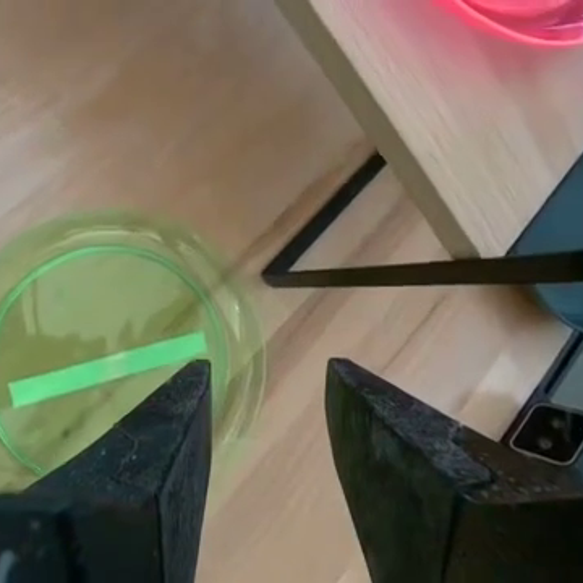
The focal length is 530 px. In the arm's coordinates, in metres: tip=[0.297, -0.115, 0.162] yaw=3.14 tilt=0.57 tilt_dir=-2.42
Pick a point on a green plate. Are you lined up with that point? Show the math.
Green plate: at (101, 302)
Spot straight below the gripper: (100, 341)
Error right in the image ≈ 0.000 m
Error up in the image ≈ 0.020 m
Image right, in the arm's axes = (cos(yaw), sin(yaw)) = (cos(3.14), sin(3.14)) = (-1.000, 0.002)
Image up, in the arm's axes = (-sin(yaw), cos(yaw)) = (-0.002, -1.000)
Move = error right × image right + error up × image up = 0.000 × (-1.000, 0.002) + 0.020 × (-0.002, -1.000) = (0.000, -0.020) m
New position = tip + move = (0.297, -0.115) + (0.000, -0.020) = (0.297, -0.135) m
Distance to move = √(0.000² + (-0.020)²) = 0.02000 m
Lined up (within 0.02 m)? 0.02000 ≥ 0.02, so no
